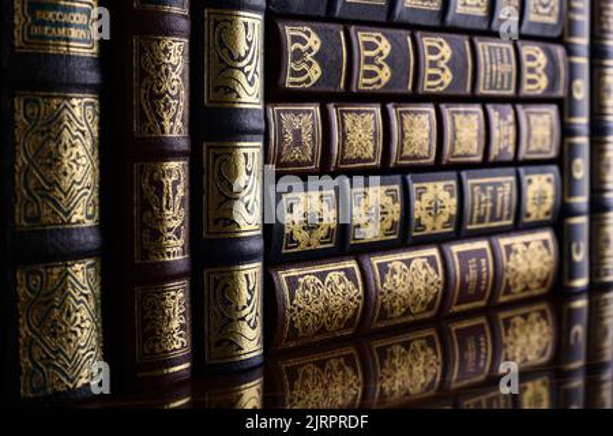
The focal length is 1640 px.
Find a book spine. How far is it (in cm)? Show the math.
Location: (410, 63)
Opposite edges: (274, 52), (566, 71)
Apparent size = √((566 - 274)² + (71 - 52)²) = 293 px
True size ≈ 17.0 cm
Depth = focal length × true size / apparent size = 1640 × 17.0 / 293 = 95.2 cm
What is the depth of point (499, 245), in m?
1.035
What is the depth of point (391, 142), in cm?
95.1
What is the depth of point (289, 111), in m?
0.894
